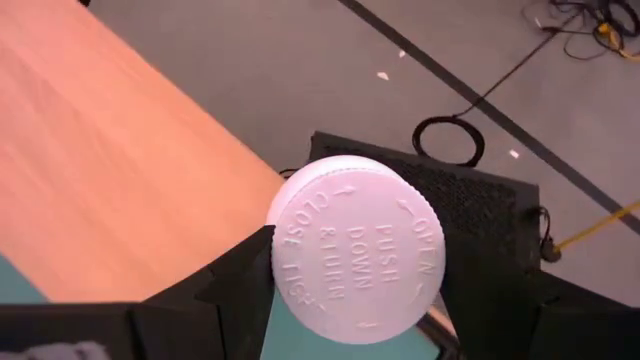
When you look at this photo, can you tell me which of the two, the white cap near x=357, y=248 or point x=447, y=138, is positioned farther away from the camera that took it?
a. the white cap near x=357, y=248
b. point x=447, y=138
-> b
Do you think point x=222, y=296 or point x=225, y=50 is closer to the camera?
a. point x=222, y=296
b. point x=225, y=50
-> a
dist the white cap near x=357, y=248 to point x=225, y=50?
a. 3327 mm
b. 1639 mm
c. 6755 mm
-> b
Give the 3D distance separating point x=557, y=73 and point x=447, y=138.
a. 874 mm
b. 1523 mm
-> a
